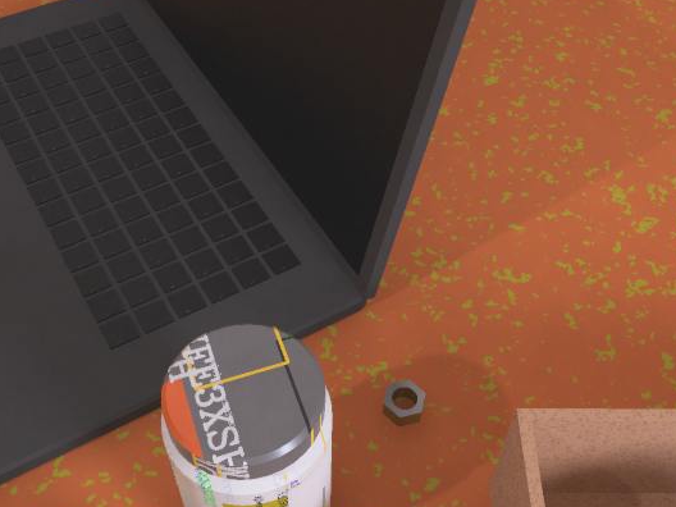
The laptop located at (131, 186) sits 51.0 cm from the camera.
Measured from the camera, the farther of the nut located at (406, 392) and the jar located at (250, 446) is the nut.
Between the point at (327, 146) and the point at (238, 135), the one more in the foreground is the point at (327, 146).
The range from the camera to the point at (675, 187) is 53.4 cm.
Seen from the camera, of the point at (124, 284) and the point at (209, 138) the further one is the point at (209, 138).
